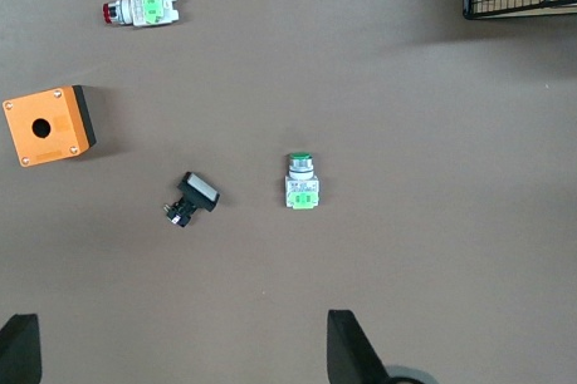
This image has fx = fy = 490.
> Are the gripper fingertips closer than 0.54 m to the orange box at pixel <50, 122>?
yes
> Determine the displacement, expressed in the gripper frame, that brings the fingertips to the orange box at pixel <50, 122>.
left: 0.172 m, up: 0.046 m, forward: 0.371 m
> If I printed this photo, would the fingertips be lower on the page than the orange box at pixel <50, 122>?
yes
